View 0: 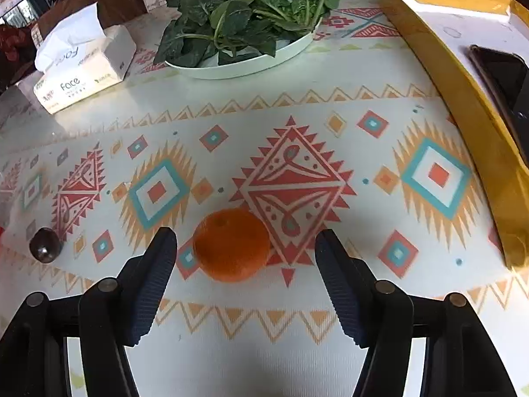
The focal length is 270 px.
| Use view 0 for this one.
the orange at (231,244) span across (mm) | 35 |
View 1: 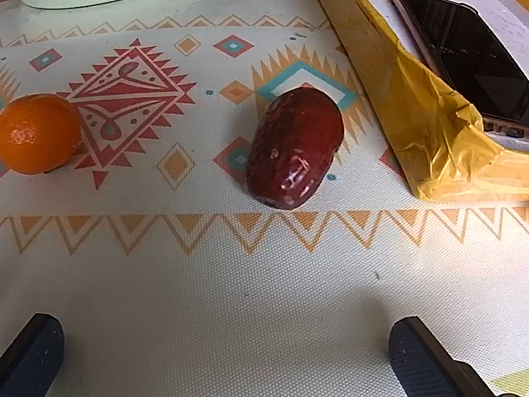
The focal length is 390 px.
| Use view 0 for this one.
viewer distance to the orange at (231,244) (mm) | 110 |
